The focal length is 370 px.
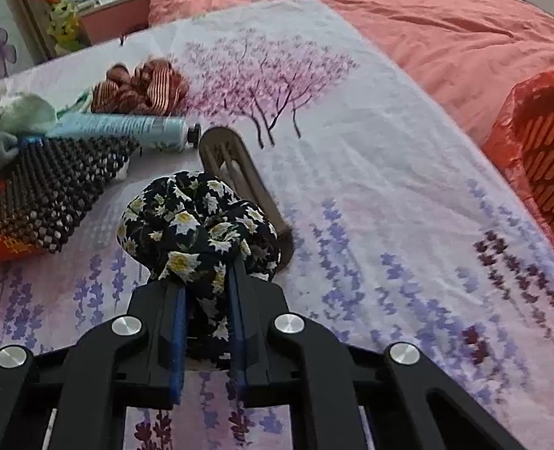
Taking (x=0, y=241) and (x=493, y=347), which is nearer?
(x=493, y=347)

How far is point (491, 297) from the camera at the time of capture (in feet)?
0.541

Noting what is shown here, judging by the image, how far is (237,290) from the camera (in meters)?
0.096

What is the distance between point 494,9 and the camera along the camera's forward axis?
97.3 centimetres

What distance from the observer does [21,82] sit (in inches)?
15.55

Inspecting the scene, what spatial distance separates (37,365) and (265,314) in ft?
0.181

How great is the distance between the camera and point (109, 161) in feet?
0.657

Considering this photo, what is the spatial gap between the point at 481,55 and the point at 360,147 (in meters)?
0.779

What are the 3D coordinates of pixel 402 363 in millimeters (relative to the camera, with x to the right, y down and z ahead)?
(28, 30, 75)

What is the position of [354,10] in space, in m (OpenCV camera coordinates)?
(0.272, -0.658, 1.030)

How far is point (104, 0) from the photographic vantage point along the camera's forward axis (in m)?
1.588

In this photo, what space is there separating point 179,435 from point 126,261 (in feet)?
0.345

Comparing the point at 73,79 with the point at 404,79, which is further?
the point at 73,79

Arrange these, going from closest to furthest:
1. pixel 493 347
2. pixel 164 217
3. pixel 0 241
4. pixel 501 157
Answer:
pixel 164 217 → pixel 493 347 → pixel 0 241 → pixel 501 157

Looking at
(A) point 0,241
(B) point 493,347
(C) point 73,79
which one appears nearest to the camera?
(B) point 493,347

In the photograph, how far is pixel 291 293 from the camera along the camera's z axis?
0.183 metres

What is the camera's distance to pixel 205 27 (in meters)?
0.409

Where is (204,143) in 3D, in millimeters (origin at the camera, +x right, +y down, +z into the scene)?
(-47, -52, 235)

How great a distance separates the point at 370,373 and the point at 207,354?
0.058 m

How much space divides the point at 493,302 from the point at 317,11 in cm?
39.0

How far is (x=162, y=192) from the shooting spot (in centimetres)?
13.5

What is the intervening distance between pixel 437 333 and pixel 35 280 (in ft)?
0.735
